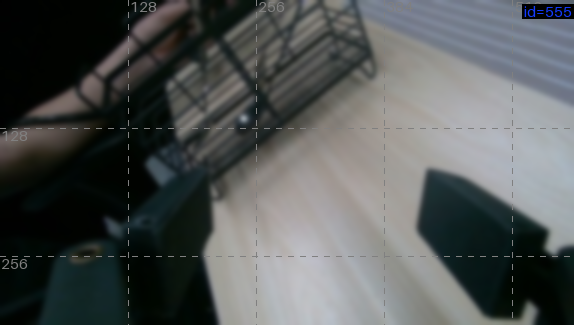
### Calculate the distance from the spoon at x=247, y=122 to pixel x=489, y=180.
0.200 m

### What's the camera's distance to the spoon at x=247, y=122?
0.284 m

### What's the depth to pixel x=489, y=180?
0.182 m

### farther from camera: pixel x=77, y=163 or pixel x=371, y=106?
pixel x=77, y=163

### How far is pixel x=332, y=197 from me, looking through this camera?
0.231 m

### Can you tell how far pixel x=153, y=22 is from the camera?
0.370 m

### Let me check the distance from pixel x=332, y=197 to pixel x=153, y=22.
0.320 m

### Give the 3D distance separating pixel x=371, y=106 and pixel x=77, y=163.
0.417 m

